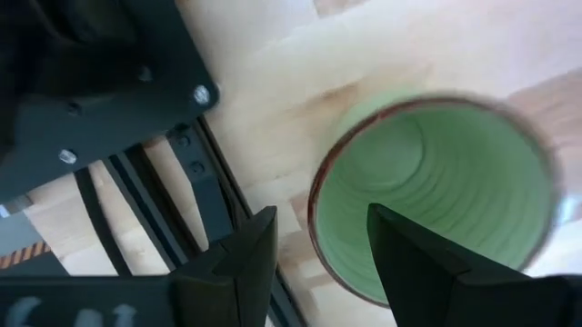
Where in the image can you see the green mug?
(436,190)

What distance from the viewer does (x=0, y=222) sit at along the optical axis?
261mm

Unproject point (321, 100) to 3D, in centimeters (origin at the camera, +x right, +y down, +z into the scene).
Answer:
(1.9, -4.6, 20.5)

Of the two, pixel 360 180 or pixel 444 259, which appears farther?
pixel 360 180

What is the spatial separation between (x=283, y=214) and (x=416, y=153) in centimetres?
11.1

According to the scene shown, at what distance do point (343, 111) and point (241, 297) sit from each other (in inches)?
6.53

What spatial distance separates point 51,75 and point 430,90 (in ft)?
0.69

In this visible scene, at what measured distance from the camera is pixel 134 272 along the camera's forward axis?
26.2cm

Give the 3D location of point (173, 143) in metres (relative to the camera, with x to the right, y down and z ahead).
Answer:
(-0.081, -0.015, 0.196)

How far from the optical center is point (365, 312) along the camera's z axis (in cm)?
26.9

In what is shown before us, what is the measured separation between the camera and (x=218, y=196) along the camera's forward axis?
201mm

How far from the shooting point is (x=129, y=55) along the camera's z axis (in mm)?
167

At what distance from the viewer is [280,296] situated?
25.5 centimetres

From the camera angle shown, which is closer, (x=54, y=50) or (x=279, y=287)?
(x=54, y=50)

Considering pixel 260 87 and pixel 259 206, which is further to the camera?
pixel 259 206

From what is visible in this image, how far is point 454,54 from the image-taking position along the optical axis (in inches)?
7.43

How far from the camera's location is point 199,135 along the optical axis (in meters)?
0.20

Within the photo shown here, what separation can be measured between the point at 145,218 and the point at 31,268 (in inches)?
6.39
